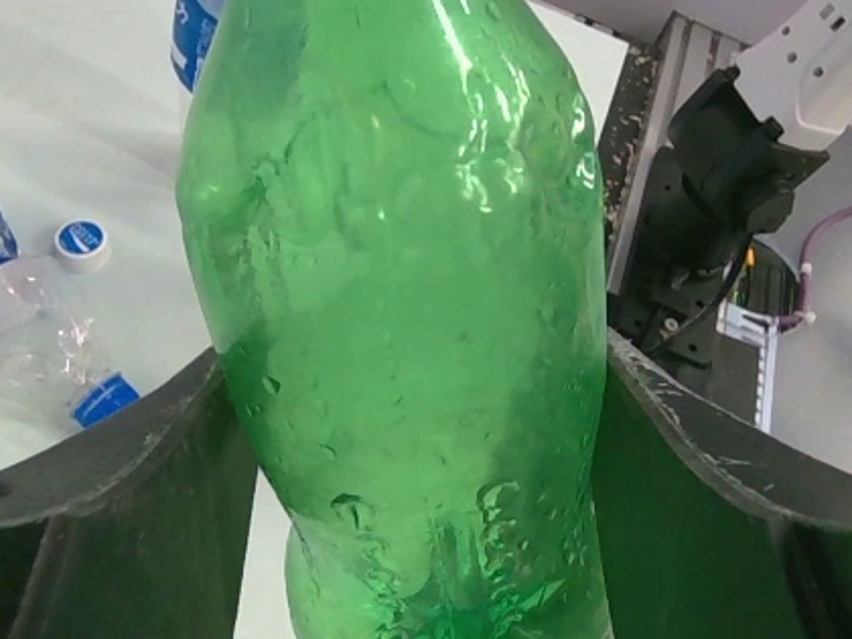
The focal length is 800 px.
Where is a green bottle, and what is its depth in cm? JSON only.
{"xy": [390, 222], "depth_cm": 9.7}
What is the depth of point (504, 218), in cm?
10.0
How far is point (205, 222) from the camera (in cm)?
10.5
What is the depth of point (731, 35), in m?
0.789
